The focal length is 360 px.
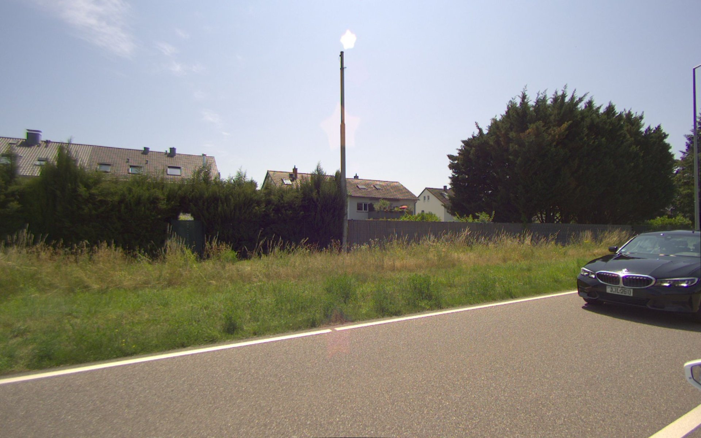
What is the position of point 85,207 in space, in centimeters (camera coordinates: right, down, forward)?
(-980, -48, 1316)

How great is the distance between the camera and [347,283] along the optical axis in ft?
23.1

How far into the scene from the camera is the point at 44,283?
7172 millimetres

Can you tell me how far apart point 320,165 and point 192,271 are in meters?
11.2

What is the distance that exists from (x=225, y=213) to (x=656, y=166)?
1319 inches

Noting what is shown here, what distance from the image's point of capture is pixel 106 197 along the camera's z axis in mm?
13603

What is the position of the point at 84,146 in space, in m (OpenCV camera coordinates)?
(-29.42, -7.95, 39.39)

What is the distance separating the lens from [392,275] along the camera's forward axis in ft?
32.1

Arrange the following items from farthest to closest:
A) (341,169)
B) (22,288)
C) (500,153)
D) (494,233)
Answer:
(500,153)
(494,233)
(341,169)
(22,288)

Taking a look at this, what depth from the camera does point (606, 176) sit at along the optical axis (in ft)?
81.5

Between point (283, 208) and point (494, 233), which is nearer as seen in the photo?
point (283, 208)

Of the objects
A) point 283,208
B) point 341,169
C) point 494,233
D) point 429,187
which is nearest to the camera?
point 283,208

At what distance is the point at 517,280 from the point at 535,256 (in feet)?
20.6

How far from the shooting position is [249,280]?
792cm

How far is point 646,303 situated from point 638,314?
0.95 m

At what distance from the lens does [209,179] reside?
16.2 m

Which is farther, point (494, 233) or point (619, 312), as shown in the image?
point (494, 233)

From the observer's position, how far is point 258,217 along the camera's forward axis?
16.5 metres

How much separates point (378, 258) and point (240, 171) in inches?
361

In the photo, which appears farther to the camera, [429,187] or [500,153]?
[429,187]

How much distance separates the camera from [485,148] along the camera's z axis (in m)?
27.6

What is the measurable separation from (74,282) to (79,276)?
0.12 metres

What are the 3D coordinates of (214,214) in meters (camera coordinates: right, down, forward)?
(-5.91, -0.29, 15.37)
